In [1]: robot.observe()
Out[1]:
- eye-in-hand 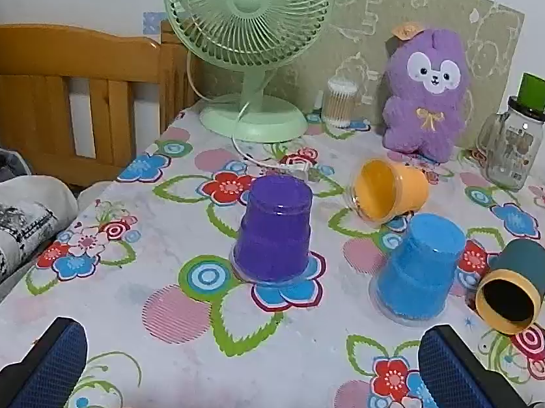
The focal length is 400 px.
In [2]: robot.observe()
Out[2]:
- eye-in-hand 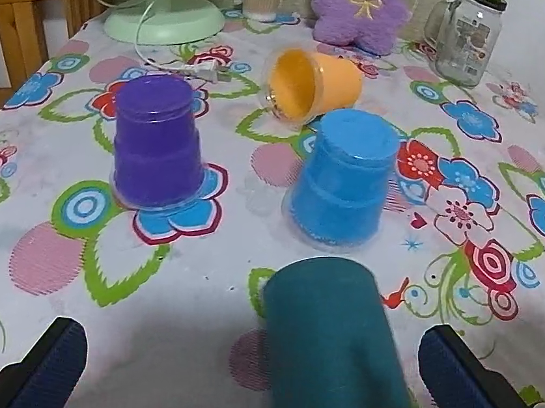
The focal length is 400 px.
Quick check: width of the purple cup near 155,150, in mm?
59 millimeters
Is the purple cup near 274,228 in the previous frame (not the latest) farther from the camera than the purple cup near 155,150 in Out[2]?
yes
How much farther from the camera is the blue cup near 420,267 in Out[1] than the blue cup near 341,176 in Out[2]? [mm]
60 millimeters
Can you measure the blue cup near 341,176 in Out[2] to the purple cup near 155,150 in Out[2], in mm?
118 millimeters
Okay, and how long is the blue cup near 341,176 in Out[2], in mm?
92 millimeters
